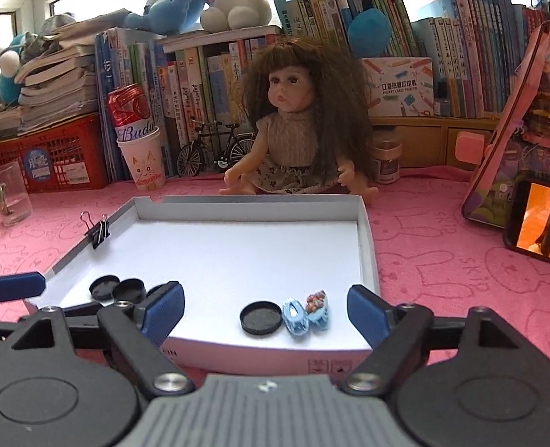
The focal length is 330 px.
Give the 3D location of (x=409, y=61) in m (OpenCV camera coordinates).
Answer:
(0.213, -0.252, 0.445)

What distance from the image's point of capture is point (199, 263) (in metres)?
0.337

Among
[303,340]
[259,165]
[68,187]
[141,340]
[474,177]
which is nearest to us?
[141,340]

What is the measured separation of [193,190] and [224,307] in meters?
0.296

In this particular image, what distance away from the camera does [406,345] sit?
0.238 ft

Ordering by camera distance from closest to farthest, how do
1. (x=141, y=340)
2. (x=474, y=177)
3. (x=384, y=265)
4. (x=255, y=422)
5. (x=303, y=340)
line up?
(x=255, y=422), (x=141, y=340), (x=303, y=340), (x=384, y=265), (x=474, y=177)

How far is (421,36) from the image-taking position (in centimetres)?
45.8

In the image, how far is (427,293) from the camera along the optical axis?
266mm

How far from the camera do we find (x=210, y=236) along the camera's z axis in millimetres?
382

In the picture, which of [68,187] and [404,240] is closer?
[404,240]

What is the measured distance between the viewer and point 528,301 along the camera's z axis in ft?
0.750

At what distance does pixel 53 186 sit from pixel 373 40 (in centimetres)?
69.7

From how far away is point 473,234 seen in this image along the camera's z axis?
0.335m

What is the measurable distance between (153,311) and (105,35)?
0.578 metres

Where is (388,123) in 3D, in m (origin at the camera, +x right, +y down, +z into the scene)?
(0.182, -0.157, 0.488)

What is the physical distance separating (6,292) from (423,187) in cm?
50.4

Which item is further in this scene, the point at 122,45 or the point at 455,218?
the point at 122,45

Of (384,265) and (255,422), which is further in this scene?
(384,265)

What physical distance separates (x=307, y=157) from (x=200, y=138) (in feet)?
0.711

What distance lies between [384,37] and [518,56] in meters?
0.268

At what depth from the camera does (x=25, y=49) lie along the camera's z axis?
0.536 meters

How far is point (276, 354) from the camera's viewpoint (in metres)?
0.191

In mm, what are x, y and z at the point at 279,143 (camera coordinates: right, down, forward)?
(7, -115, 467)
